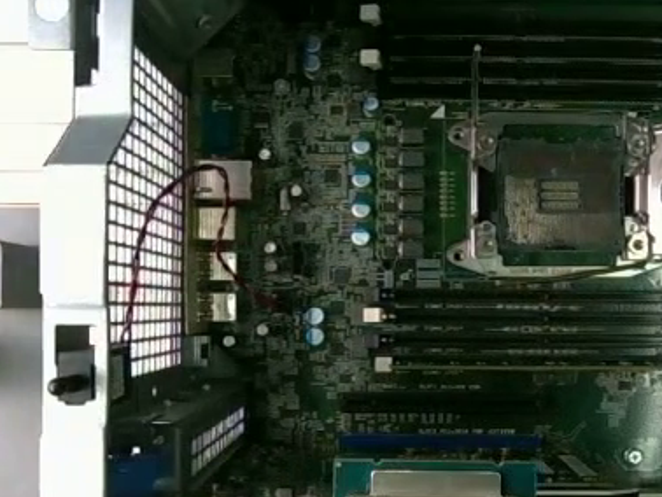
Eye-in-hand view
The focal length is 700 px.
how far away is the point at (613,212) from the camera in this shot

31.1 centimetres

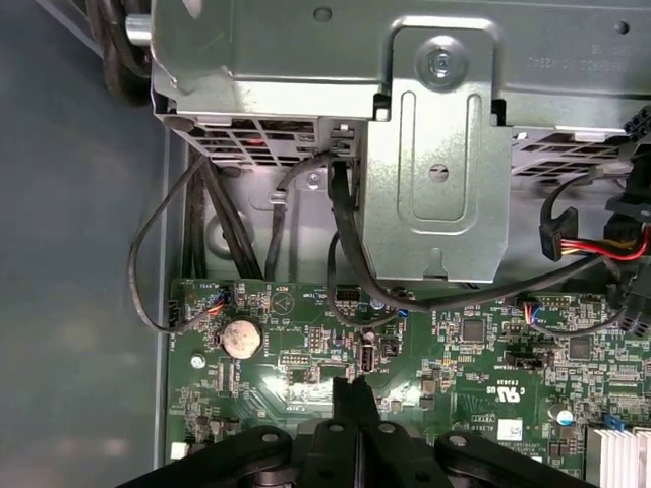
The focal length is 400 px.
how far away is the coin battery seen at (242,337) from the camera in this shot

21.2 centimetres

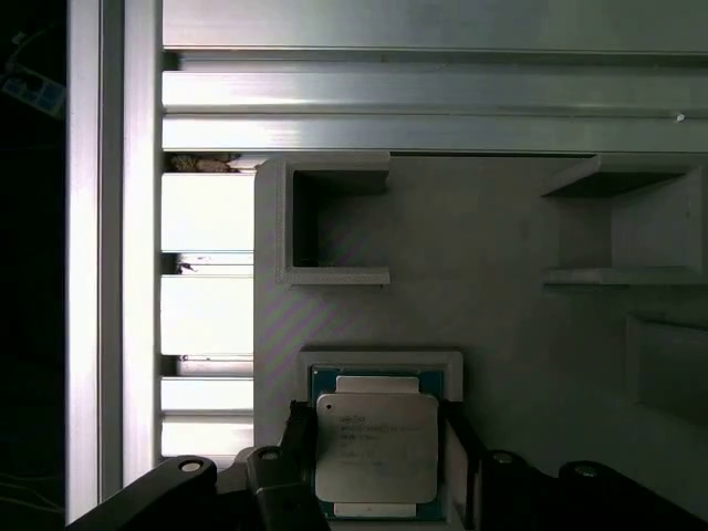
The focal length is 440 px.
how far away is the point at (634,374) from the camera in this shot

16.2 centimetres

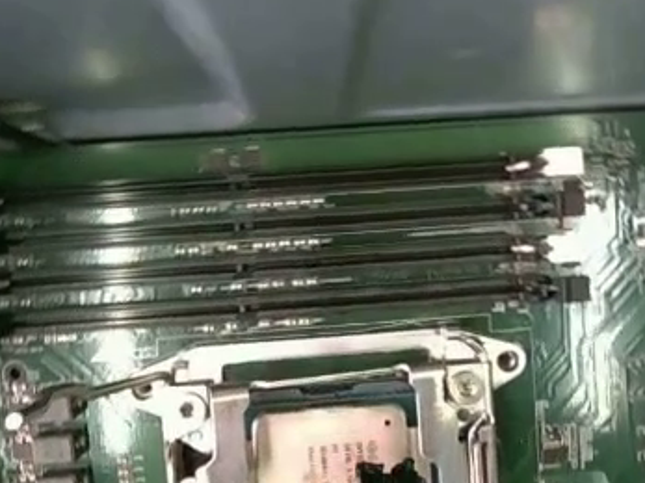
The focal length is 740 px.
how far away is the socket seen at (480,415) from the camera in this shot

18.7 centimetres

